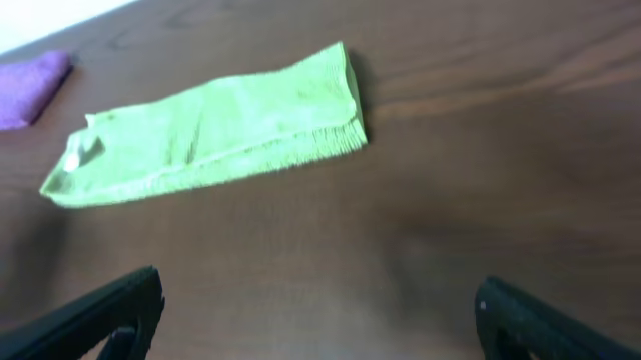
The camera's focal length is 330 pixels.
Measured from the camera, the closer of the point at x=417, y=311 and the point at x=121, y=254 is the point at x=417, y=311.
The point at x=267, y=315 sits 20 centimeters from the camera.
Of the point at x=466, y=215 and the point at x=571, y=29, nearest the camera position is the point at x=466, y=215.
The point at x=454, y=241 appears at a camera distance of 18 centimeters.
